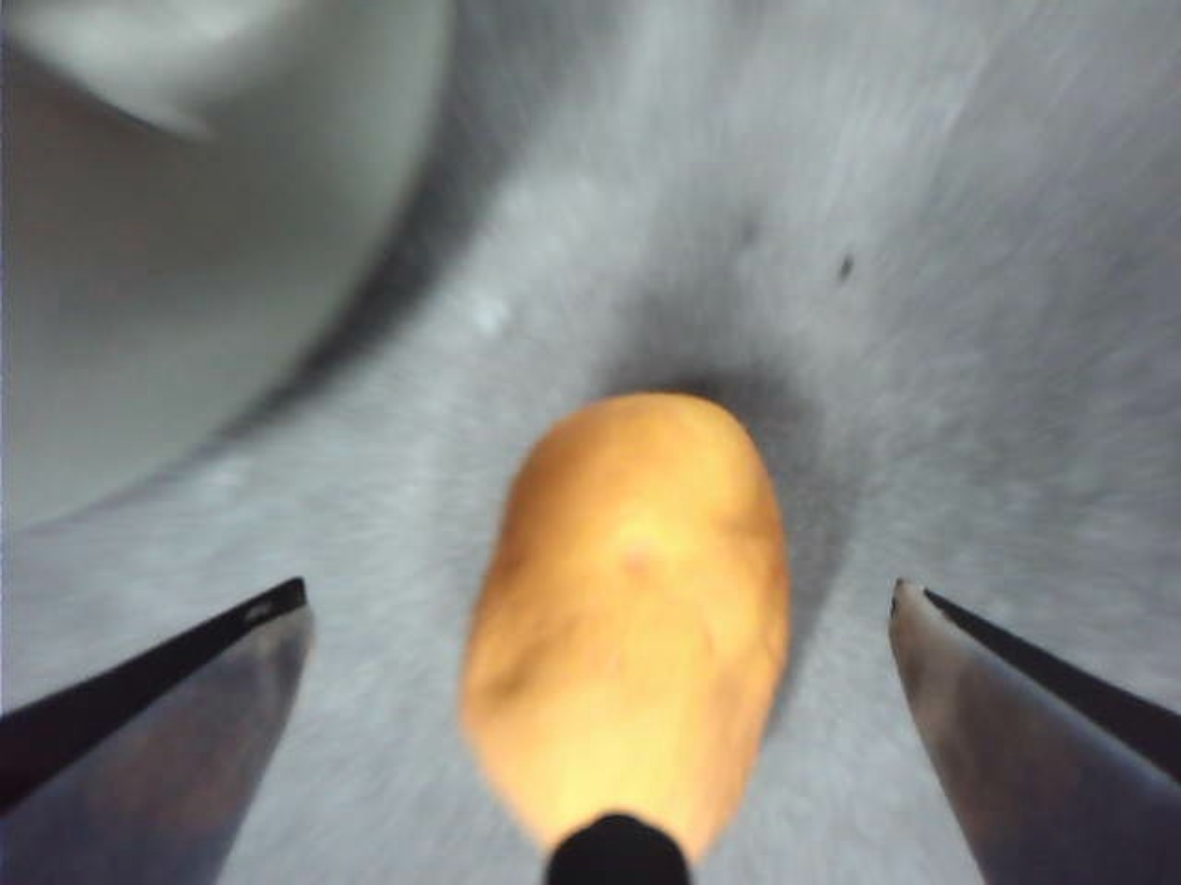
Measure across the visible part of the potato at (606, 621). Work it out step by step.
Actual size ≈ 6.0 cm
Edge pixels: (478, 599), (787, 653)
Apparent size = √((787 − 478)² + (653 − 599)²) = 314 px
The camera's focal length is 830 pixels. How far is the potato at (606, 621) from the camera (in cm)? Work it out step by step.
Distance = focal length × actual size / apparent size = 830 × 6.0 / 314 = 15.9 cm
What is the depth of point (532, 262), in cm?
21.4
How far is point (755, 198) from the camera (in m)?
0.207
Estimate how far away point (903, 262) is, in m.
0.200
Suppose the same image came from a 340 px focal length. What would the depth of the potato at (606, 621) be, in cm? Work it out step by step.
Distance = focal length × actual size / apparent size = 340 × 6.0 / 314 = 6.5 cm
